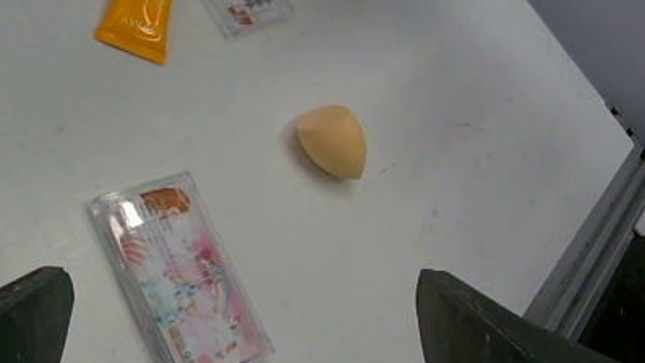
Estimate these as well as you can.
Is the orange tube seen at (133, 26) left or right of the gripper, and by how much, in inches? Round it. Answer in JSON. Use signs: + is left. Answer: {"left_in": 3}
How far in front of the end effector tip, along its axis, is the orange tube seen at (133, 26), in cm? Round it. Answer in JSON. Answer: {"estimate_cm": 26}
